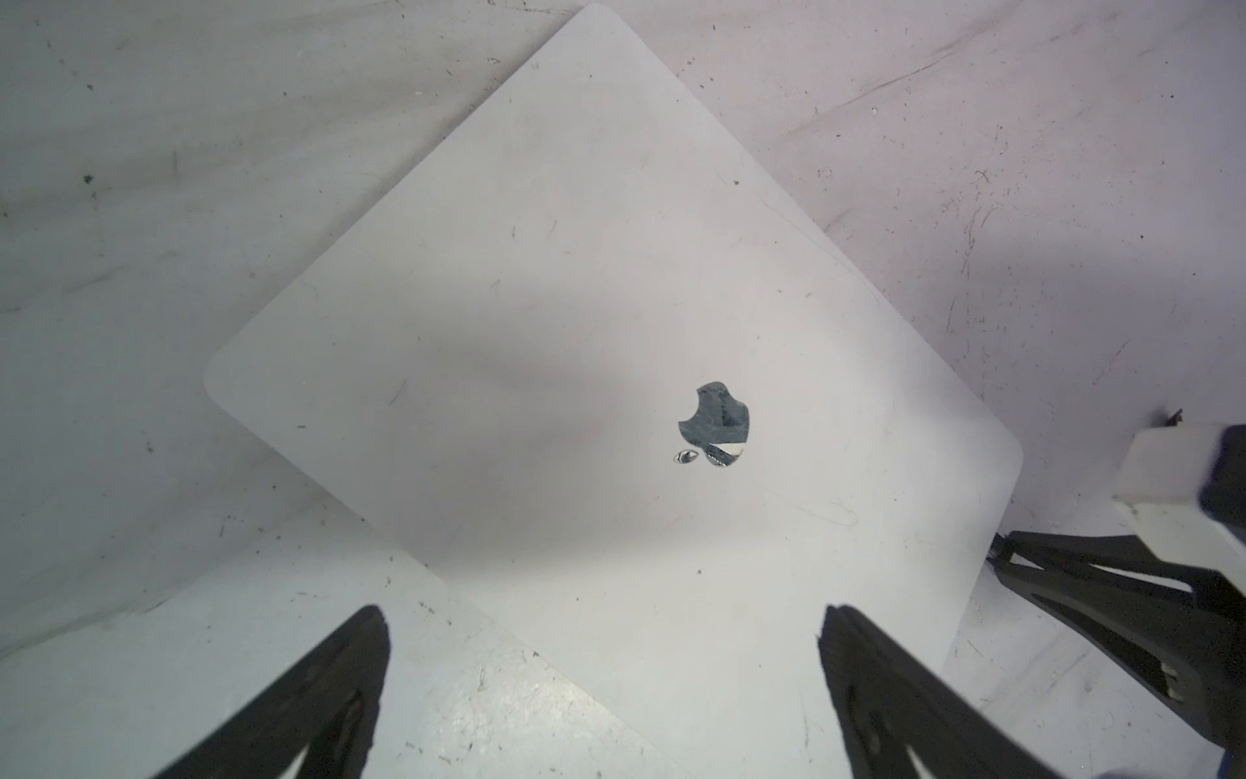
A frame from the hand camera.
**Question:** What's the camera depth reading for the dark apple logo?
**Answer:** Close to 7.2 inches.

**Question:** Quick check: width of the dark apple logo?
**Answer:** Close to 1.0 inches.

